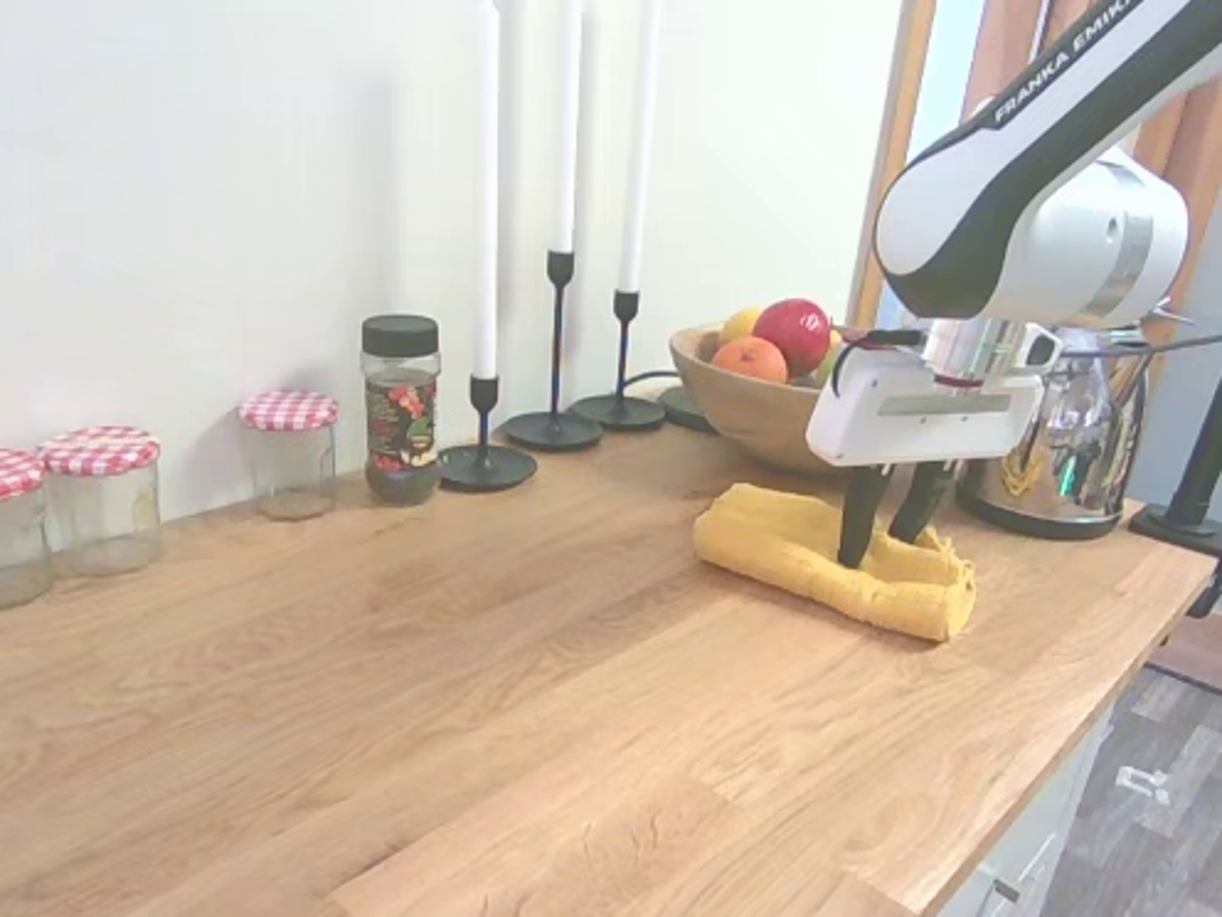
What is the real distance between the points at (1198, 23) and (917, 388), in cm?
29.3
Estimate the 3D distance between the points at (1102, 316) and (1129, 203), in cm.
6.5
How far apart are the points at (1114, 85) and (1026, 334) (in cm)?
25.1
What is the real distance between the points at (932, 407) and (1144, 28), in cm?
30.2
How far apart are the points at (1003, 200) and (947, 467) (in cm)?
28.9
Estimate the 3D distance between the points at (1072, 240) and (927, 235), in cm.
7.8
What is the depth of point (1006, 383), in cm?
70.8
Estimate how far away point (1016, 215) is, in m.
0.503
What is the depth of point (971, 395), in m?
0.713
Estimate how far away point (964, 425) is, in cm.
72.1
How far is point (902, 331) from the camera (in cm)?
68.0
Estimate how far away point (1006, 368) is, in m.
0.676
